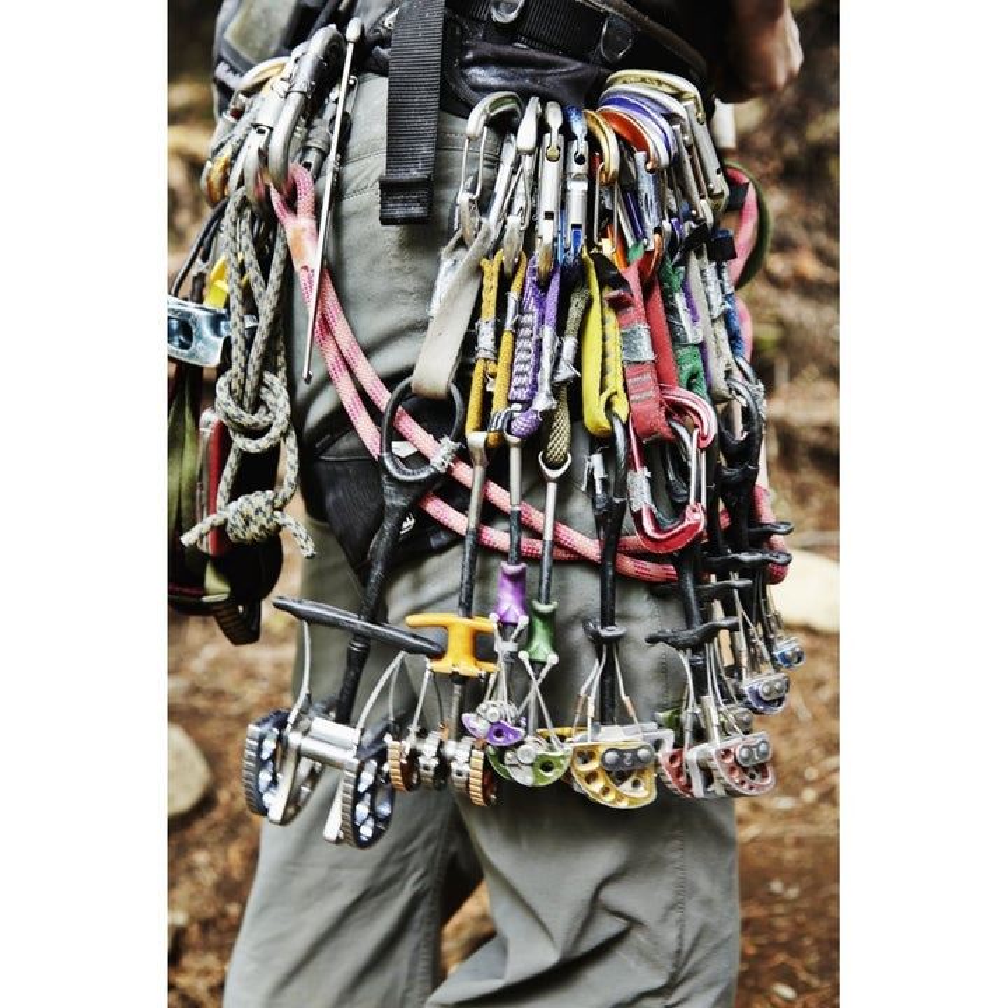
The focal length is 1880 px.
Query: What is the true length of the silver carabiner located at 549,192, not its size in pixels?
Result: about 0.1m
